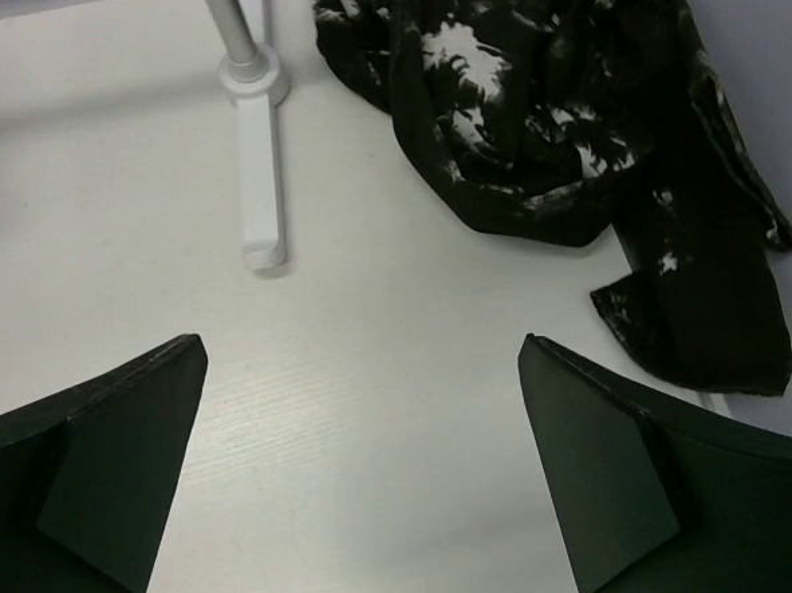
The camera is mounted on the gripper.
How far across, left or right, is the trousers seen at <538, 102> from the jaws? Use a full sentence.

With respect to the gripper tips, the lateral displacement of the trousers seen at <538, 102> is 14.4 centimeters right.

Fingertips to the rack feet seen at <261, 182>: how far? Use a full sentence.

The rack feet seen at <261, 182> sits 30.6 centimeters from the gripper's fingertips.

how far in front of the tool tip is the trousers seen at <538, 102>, along the approach
Use a full sentence.

Projected onto the approach axis, the distance from the fingertips to the trousers seen at <538, 102> comes to 30.5 centimeters.

